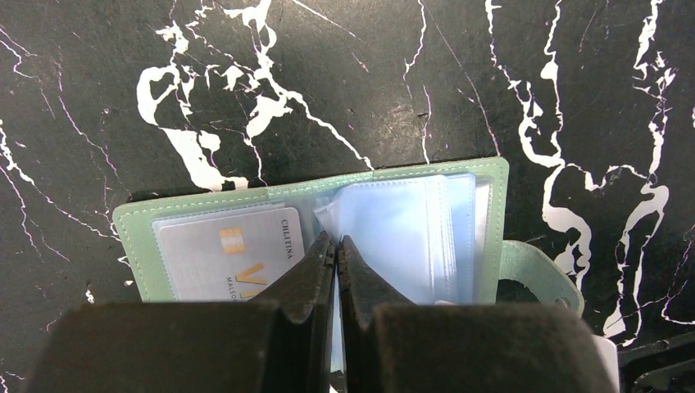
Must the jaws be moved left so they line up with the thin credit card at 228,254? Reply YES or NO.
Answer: YES.
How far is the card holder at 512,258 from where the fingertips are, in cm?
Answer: 8.8
